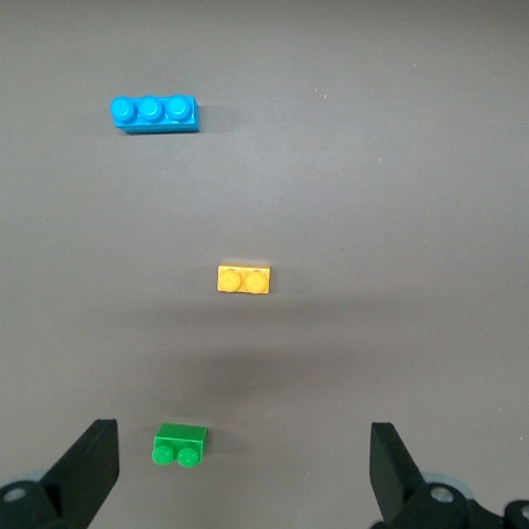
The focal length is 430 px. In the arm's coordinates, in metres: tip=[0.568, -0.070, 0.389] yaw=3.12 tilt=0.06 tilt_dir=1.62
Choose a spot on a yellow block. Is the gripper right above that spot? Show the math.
Yellow block: pixel (251, 280)
Going straight down, the gripper lands at: (263, 276)
Offset right in the picture ≈ -0.015 m
Offset up in the picture ≈ -0.004 m
Picture right, in the arm's axes = (cos(yaw), sin(yaw)) = (cos(3.12), sin(3.12)) = (-1.000, 0.022)
Picture up, in the arm's axes = (-sin(yaw), cos(yaw)) = (-0.022, -1.000)
Move = offset right × picture right + offset up × picture up = -0.015 × (-1.000, 0.022) + (-0.004) × (-0.022, -1.000) = (0.015, 0.004) m
Target = tip + move = (0.568, -0.070) + (0.015, 0.004) = (0.583, -0.066) m
Length of the move = √(0.015² + 0.004²) = 0.016 m
Lined up (within 0.02 m)? 0.016 < 0.02, so yes
